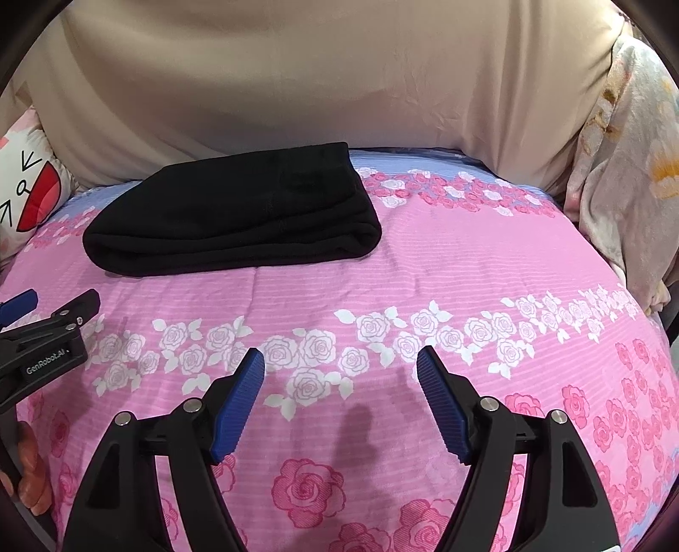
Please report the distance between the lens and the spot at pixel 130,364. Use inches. 5.3 in.
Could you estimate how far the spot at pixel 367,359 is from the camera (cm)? 15.5 cm.
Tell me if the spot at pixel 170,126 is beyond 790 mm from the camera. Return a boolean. False
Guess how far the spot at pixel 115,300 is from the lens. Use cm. 17.5 cm.
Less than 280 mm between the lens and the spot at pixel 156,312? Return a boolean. True
